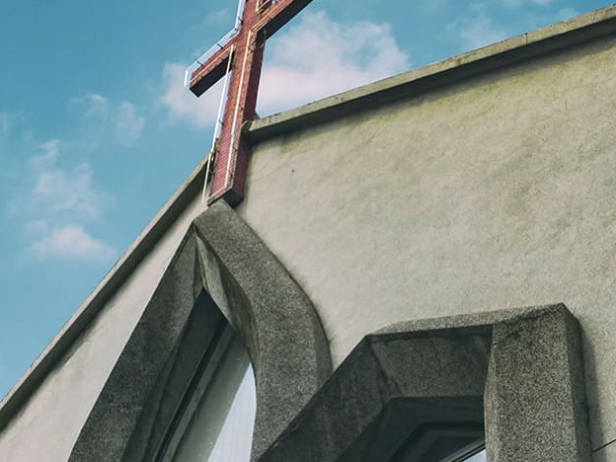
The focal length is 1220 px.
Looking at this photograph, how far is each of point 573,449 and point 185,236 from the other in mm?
5379

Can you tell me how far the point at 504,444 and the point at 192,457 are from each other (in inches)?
164

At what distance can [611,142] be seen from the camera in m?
6.86

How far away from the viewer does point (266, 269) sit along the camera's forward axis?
29.4 ft

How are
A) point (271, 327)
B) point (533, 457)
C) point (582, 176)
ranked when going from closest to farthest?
point (533, 457), point (582, 176), point (271, 327)

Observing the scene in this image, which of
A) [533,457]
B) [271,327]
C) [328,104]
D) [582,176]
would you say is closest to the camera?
[533,457]

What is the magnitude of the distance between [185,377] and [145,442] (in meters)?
0.61

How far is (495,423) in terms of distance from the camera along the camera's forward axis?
5.94m

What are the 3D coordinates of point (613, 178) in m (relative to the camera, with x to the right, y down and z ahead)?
(1.65, -0.29, 6.65)

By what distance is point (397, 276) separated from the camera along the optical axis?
7.73 metres

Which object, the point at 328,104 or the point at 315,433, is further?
the point at 328,104

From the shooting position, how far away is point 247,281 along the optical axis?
354 inches

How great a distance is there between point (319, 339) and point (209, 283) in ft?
6.77

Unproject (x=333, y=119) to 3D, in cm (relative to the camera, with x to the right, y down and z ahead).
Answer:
(20, -90, 983)

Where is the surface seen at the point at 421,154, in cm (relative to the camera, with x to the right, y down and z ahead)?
(78, -53, 838)

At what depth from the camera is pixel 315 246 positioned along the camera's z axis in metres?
8.92

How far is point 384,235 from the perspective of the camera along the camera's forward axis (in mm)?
8177

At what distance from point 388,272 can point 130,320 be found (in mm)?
3600

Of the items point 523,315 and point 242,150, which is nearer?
point 523,315

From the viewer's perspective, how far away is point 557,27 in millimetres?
7779

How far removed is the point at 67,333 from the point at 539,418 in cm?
664

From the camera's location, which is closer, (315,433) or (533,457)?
(533,457)

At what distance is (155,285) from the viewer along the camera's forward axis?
10.7 metres
